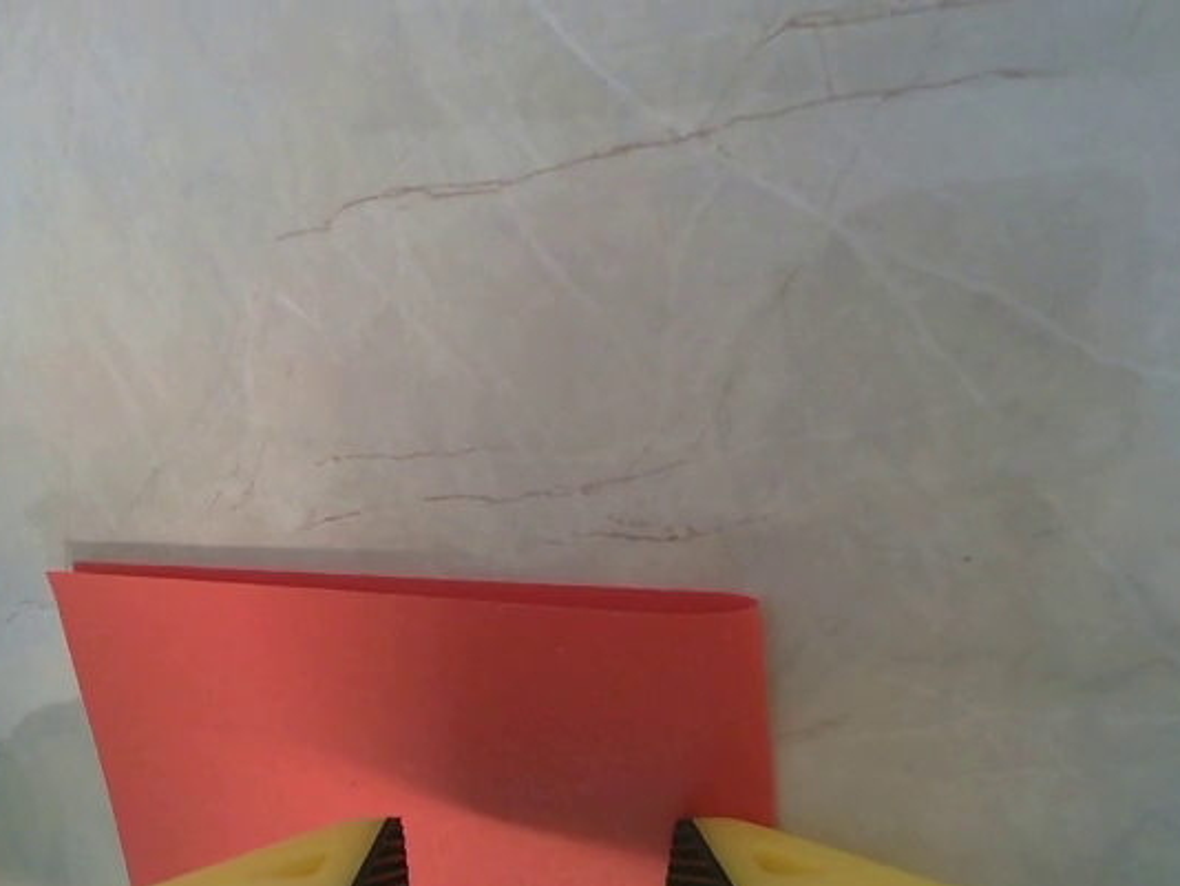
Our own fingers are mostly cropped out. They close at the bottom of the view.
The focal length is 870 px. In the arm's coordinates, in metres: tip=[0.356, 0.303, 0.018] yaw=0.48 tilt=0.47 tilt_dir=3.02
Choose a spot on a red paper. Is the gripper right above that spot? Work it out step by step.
Red paper: at (540, 728)
Going straight down, the gripper lands at: (560, 833)
Error right in the picture ≈ -0.002 m
Error up in the picture ≈ 0.013 m
Picture right, in the arm's axes = (cos(yaw), sin(yaw)) = (cos(0.48), sin(0.48)) = (0.887, 0.462)
Picture up, in the arm's axes = (-sin(yaw), cos(yaw)) = (-0.462, 0.887)
Move = error right · picture right + error up · picture up = -0.002 · (0.887, 0.462) + 0.013 · (-0.462, 0.887) = (-0.008, 0.011) m
New position = tip + move = (0.356, 0.303) + (-0.008, 0.011) = (0.348, 0.314) m
Distance to move = √((-0.008)² + 0.011²) = 0.014 m
Lined up (within 0.02 m)? 0.014 < 0.02, so yes
